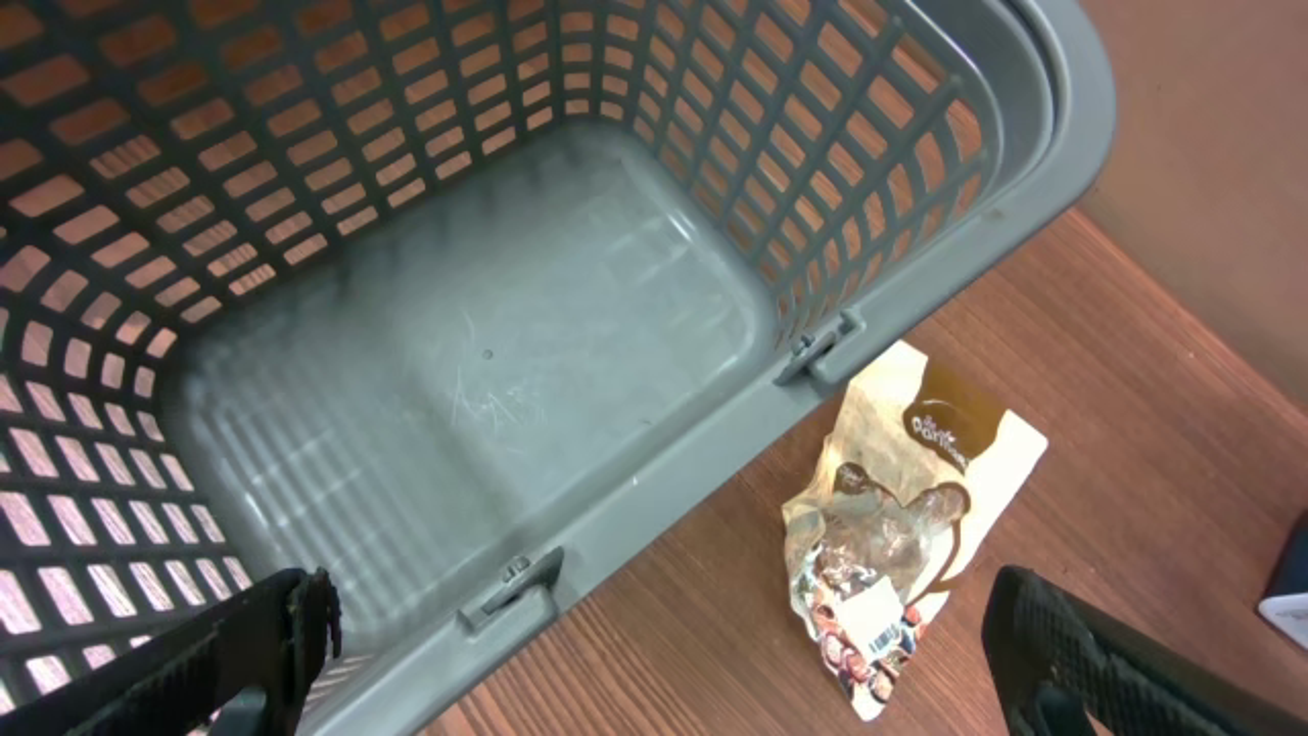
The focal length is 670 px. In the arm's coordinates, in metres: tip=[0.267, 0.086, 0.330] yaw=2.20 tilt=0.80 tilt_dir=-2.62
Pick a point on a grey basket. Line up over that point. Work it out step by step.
Grey basket: pixel (460, 256)
Spot straight below the gripper: (590, 599)
Gap right in the picture ≈ -0.097 m
Gap up in the picture ≈ 0.218 m
Picture right, in the arm's axes = (cos(yaw), sin(yaw)) = (cos(2.20), sin(2.20)) = (-0.589, 0.808)
Picture up, in the arm's axes = (-sin(yaw), cos(yaw)) = (-0.808, -0.589)
Move = gap right * picture right + gap up * picture up = -0.097 * (-0.589, 0.808) + 0.218 * (-0.808, -0.589) = (-0.119, -0.207) m
Goal = tip + move = (0.267, 0.086) + (-0.119, -0.207) = (0.148, -0.121) m
Length of the move = sqrt((-0.119)^2 + (-0.207)^2) = 0.239 m
Lined up before the move (within 0.02 m)? 0.239 >= 0.02, so no
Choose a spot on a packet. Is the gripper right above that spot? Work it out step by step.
Packet: pixel (928, 458)
Spot straight below the gripper: (590, 599)
Gap right in the picture ≈ 0.215 m
Gap up in the picture ≈ 0.088 m
Picture right, in the arm's axes = (cos(yaw), sin(yaw)) = (cos(2.20), sin(2.20)) = (-0.589, 0.808)
Picture up, in the arm's axes = (-sin(yaw), cos(yaw)) = (-0.808, -0.589)
Move = gap right * picture right + gap up * picture up = 0.215 * (-0.589, 0.808) + 0.088 * (-0.808, -0.589) = (-0.198, 0.122) m
Goal = tip + move = (0.267, 0.086) + (-0.198, 0.122) = (0.069, 0.208) m
Length of the move = sqrt((-0.198)^2 + 0.122^2) = 0.233 m
Lined up (within 0.02 m)? 0.233 >= 0.02, so no
